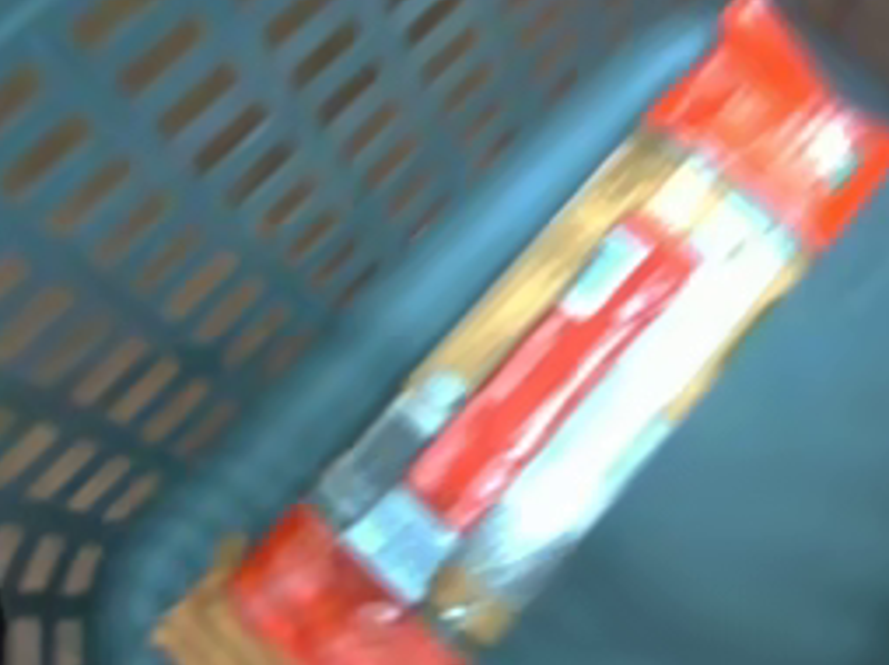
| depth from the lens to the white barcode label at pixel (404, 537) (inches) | 15 |
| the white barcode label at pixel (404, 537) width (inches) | 1 |
